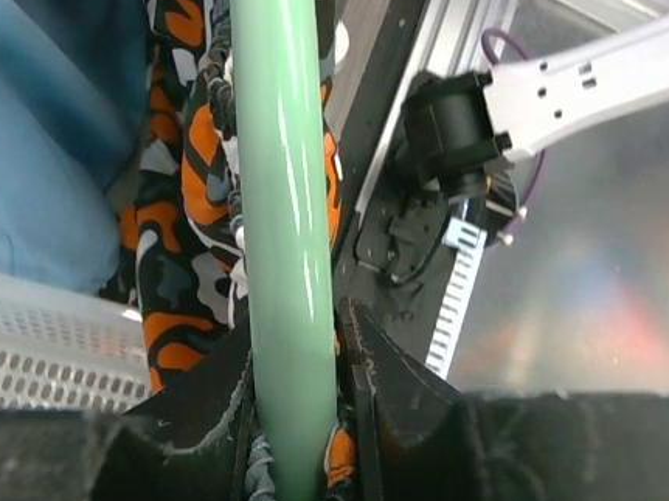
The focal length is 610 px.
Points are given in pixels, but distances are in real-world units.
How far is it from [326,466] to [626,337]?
587 millimetres

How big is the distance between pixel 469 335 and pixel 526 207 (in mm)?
140

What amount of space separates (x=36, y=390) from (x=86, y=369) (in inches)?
1.51

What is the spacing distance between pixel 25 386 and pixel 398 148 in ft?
1.16

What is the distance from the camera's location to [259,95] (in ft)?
0.26

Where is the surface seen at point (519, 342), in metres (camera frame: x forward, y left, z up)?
(0.568, -0.171, -0.084)

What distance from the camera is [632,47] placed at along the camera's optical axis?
37.6 cm

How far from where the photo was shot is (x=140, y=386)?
87 mm

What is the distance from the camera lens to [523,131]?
1.338ft

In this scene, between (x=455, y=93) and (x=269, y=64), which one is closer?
(x=269, y=64)

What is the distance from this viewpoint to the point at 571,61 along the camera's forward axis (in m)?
0.39

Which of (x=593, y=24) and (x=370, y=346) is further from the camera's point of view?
(x=593, y=24)

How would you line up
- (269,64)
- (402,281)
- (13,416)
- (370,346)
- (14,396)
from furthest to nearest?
1. (402,281)
2. (14,396)
3. (370,346)
4. (269,64)
5. (13,416)

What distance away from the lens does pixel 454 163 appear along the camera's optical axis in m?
0.42

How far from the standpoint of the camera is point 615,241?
61.4 cm

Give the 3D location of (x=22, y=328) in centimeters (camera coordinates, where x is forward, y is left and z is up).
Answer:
(43.1, 22.2, -5.5)

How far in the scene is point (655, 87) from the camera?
37.3cm

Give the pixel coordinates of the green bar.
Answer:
(281, 162)
